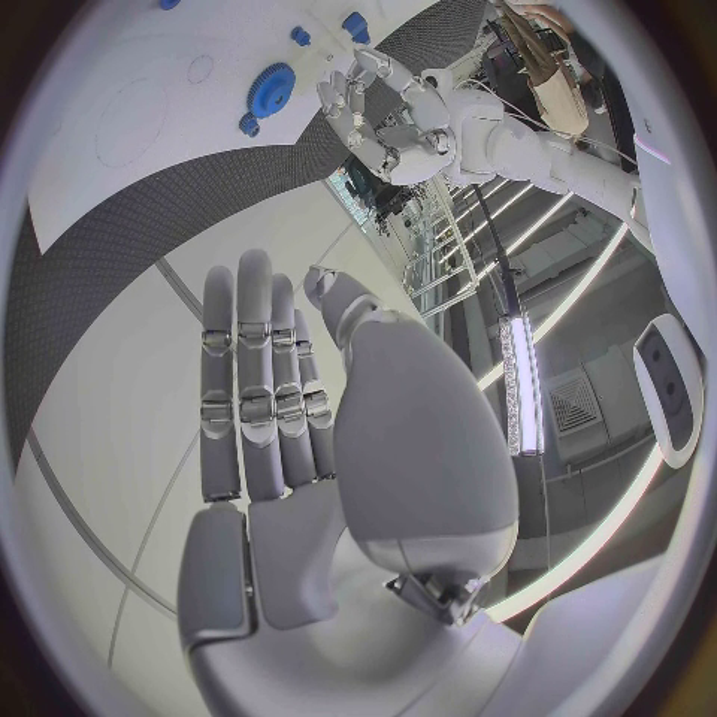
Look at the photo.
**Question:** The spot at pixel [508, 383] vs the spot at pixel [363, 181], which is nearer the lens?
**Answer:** the spot at pixel [508, 383]

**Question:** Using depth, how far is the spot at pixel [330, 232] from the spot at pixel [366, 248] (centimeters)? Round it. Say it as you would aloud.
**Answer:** twenty-six centimetres

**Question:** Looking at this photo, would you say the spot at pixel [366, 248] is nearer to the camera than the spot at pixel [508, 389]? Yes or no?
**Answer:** no

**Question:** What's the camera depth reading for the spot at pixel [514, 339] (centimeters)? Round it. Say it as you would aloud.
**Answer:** fifty-one centimetres

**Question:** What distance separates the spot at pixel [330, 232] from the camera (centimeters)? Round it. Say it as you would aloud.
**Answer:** one hundred seventeen centimetres

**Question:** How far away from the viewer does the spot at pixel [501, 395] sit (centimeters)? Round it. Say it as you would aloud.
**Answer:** one hundred sixty-eight centimetres

